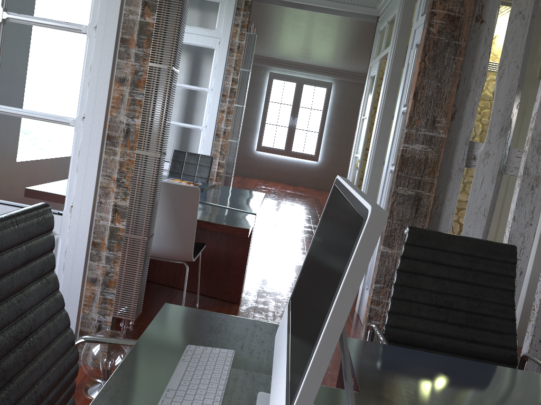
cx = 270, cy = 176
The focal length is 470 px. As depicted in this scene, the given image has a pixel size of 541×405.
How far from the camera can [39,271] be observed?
1.09 m

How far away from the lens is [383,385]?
3.70 ft

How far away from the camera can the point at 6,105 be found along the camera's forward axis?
87.0 inches

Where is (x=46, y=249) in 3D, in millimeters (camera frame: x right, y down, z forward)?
(-535, 174, 1118)

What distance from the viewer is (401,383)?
1.15 m

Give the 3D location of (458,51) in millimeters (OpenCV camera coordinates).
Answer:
(792, -526, 1966)

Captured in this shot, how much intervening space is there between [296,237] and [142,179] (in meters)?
3.94

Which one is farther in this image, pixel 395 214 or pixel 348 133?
pixel 348 133

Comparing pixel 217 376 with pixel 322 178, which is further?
pixel 322 178

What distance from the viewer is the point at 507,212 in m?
4.41

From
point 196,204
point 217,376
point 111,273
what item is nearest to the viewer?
point 217,376

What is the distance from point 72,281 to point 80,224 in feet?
0.93

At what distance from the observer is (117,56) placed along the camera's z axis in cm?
215

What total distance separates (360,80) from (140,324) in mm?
9735

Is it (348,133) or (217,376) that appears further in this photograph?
(348,133)

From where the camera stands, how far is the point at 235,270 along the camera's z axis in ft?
11.1

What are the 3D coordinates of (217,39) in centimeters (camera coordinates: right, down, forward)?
(-59, -152, 518)

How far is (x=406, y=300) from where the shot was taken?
1728 millimetres

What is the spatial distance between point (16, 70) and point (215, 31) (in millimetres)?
3234

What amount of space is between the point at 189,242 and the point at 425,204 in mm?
1303

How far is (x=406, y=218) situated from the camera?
2042 mm

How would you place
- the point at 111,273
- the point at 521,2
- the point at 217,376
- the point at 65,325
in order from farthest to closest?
the point at 111,273 → the point at 521,2 → the point at 65,325 → the point at 217,376

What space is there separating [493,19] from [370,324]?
143 centimetres
